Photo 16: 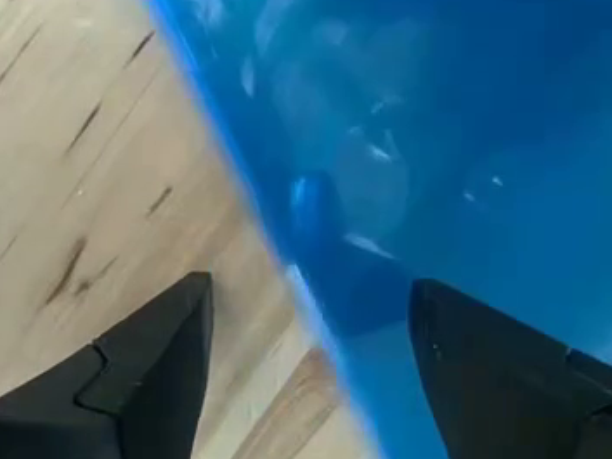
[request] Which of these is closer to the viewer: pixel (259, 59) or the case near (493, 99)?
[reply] pixel (259, 59)
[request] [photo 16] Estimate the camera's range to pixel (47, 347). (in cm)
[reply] 10.0
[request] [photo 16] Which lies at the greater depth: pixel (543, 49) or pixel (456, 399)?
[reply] pixel (543, 49)
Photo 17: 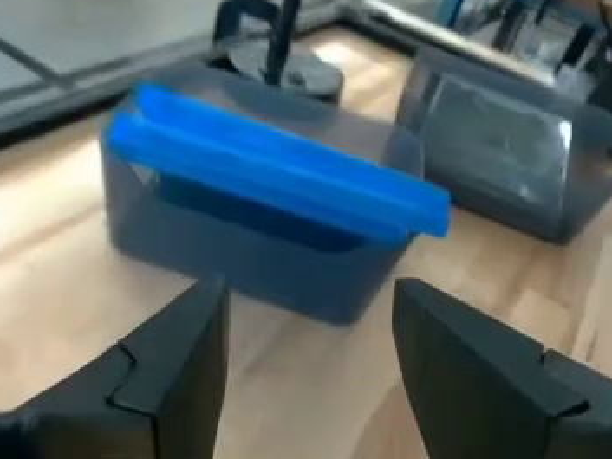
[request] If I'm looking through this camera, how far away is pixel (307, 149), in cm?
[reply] 31.4
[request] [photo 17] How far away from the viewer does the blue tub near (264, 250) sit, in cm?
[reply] 33.2
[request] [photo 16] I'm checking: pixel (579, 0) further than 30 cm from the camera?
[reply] No
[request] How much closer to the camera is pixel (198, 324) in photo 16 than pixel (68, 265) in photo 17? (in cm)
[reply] 25.2
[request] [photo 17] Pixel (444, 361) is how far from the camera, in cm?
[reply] 8.5
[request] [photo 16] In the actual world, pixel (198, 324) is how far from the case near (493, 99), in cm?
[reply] 8.1
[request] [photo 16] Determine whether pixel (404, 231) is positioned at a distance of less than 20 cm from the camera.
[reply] Yes
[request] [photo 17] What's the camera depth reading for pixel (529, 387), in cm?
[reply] 6.7
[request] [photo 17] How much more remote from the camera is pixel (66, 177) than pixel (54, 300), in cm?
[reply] 8.7
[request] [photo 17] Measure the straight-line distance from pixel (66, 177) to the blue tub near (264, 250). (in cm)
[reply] 17.8
